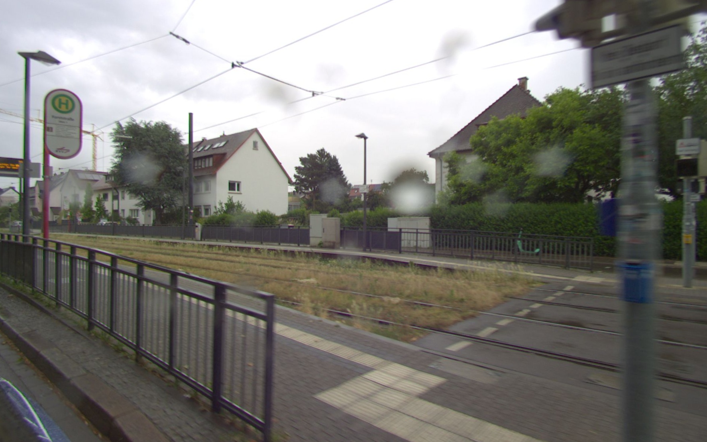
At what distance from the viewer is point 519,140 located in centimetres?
2099

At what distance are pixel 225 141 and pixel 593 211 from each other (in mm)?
44791

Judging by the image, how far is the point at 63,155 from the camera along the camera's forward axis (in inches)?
269

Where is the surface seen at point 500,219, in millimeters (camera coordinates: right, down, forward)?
(6790, -95, 18505)

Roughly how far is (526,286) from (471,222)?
10.3 m

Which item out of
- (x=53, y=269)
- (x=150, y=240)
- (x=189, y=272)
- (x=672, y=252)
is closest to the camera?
(x=53, y=269)

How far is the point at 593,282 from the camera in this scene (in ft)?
31.6

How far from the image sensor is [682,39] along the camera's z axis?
1.83 metres

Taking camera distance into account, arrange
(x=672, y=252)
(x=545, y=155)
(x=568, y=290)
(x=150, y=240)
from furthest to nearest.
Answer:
(x=150, y=240)
(x=545, y=155)
(x=672, y=252)
(x=568, y=290)

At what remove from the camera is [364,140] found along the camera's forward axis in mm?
15878

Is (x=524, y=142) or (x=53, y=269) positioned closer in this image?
(x=53, y=269)

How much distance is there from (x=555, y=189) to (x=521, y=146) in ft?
9.49

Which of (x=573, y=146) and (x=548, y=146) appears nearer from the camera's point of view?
(x=573, y=146)

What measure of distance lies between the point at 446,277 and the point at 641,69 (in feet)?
30.3

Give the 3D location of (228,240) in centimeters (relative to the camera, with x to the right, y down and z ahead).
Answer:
(-714, 107, 2255)

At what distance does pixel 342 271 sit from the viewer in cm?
1212

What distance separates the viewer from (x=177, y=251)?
2052 cm

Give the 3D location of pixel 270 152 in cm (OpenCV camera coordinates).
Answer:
(-1039, -841, 4959)

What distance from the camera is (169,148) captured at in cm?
4259

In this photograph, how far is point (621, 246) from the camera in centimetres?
1576

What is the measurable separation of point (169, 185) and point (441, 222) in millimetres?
32883

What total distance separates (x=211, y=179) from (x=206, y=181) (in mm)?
1007

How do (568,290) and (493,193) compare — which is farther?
(493,193)
